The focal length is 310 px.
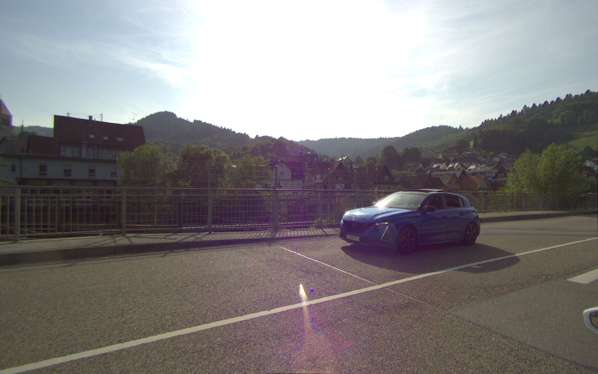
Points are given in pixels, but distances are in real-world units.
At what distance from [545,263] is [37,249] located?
33.7 ft

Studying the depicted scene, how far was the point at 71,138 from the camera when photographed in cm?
5485

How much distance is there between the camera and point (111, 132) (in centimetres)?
6045

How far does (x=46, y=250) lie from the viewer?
19.6ft

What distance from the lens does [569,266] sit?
6.13 m

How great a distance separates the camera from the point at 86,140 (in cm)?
5611

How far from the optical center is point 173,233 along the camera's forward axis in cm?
862

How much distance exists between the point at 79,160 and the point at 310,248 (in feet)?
189

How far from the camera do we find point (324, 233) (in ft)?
31.5

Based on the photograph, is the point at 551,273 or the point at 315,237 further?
the point at 315,237

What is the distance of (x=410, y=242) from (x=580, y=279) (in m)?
3.00

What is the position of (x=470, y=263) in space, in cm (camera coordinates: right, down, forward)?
(346, 145, 626)

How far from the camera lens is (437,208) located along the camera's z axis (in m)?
7.89

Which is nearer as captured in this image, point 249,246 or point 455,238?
point 249,246

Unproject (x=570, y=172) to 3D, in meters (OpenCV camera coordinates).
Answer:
(21.26, -1.29, 24.20)

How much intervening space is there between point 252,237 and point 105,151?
62278mm

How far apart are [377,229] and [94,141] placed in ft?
210

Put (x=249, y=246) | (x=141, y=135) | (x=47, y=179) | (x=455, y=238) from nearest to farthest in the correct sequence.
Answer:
(x=249, y=246) → (x=455, y=238) → (x=47, y=179) → (x=141, y=135)

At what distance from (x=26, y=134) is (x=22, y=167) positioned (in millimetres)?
45051

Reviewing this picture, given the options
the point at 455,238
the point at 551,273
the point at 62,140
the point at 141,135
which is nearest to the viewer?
the point at 551,273

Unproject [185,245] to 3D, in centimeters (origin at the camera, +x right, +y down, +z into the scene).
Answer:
(-277, 128, 733)

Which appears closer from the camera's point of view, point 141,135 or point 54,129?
point 54,129

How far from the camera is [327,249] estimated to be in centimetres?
744
